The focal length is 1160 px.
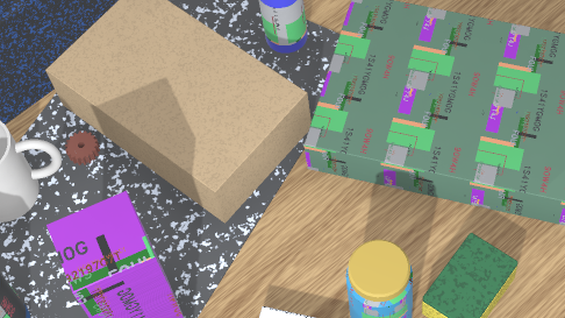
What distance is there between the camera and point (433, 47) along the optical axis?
122.3 cm

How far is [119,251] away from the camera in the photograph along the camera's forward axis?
0.985 meters

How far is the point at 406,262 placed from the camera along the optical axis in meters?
1.037

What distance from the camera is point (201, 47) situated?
1.223 meters

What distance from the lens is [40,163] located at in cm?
125.8

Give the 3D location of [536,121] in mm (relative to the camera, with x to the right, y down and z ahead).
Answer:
(258, -38, 1169)

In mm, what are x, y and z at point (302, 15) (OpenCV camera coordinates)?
(22, -155, 1259)

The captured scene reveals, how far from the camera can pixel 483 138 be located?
1.165 metres

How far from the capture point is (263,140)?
1164 millimetres

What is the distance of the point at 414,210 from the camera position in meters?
1.194

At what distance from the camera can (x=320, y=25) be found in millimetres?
1314

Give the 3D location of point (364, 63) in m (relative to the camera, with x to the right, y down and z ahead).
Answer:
(0.086, -0.100, 1.221)
